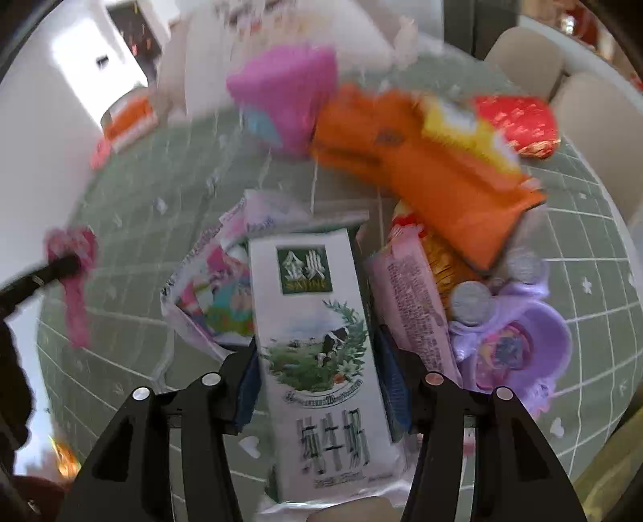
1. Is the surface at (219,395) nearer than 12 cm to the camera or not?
Yep
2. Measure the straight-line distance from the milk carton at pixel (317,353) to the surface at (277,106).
16.9 cm
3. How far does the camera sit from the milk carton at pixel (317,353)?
10.0 cm
